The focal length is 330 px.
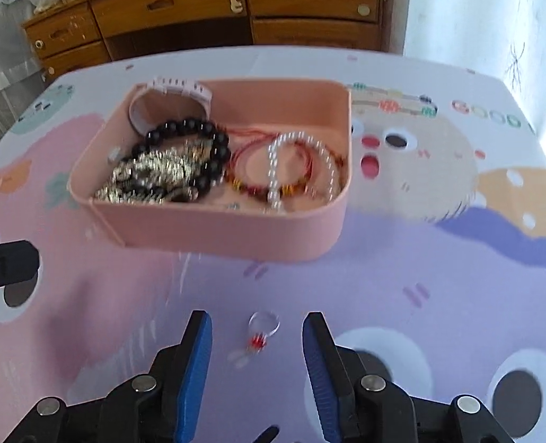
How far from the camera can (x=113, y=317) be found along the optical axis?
0.178 meters

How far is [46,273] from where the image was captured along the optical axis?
0.201 metres

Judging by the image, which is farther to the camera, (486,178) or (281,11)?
(281,11)

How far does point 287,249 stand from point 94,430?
0.134 meters

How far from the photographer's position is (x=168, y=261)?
0.651 feet

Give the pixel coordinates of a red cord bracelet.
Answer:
(257, 183)

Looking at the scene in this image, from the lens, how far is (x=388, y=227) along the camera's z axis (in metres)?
0.200

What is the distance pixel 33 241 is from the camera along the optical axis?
222mm

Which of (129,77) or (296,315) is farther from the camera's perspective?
(129,77)

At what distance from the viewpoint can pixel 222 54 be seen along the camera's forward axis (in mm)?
370

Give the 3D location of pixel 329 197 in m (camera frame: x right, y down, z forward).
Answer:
(0.036, -0.015, 0.207)

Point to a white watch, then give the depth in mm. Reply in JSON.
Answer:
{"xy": [172, 88], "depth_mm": 223}

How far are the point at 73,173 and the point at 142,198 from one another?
0.053 metres

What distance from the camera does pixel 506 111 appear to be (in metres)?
0.273

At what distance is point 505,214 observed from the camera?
198 mm

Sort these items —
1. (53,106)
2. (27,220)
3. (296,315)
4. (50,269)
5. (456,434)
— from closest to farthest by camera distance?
(456,434) < (296,315) < (50,269) < (27,220) < (53,106)

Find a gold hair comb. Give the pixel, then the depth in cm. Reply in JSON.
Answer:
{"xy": [151, 175], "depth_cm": 22.3}

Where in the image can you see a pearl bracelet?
(294, 165)

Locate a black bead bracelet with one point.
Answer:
[209,149]

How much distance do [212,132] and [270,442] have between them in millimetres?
214

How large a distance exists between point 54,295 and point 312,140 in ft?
0.720

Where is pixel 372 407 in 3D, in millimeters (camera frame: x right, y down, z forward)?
(25, 45, 67)

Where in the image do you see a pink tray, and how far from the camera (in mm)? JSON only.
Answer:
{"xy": [220, 239], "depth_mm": 181}
